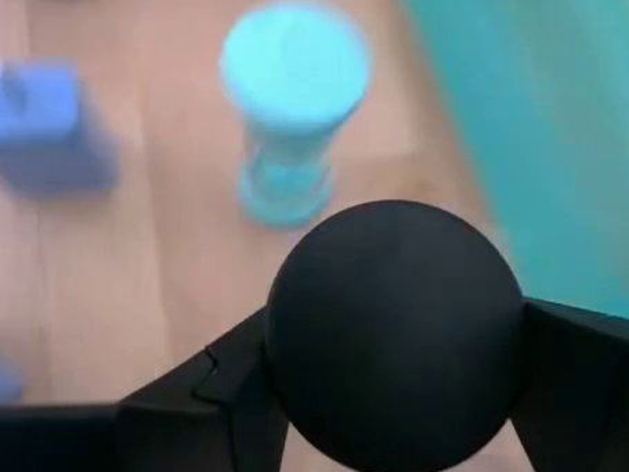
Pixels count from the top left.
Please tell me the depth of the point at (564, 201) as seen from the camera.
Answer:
Roughly 24.8cm.
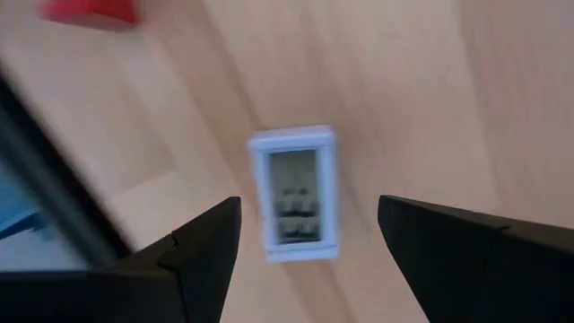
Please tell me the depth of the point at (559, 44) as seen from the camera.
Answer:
Roughly 12.4cm.
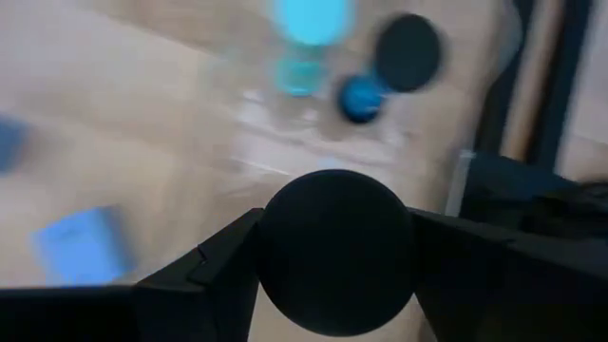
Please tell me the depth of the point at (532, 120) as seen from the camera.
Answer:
Roughly 29.1cm.
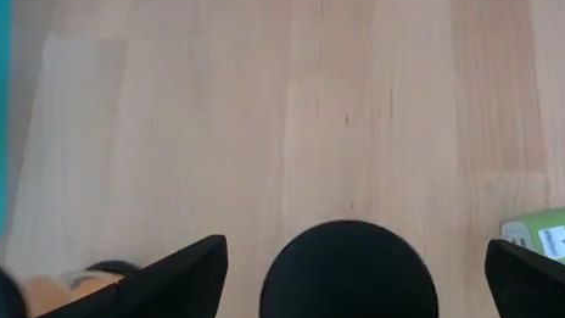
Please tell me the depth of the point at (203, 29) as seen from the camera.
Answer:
Roughly 23.5cm.
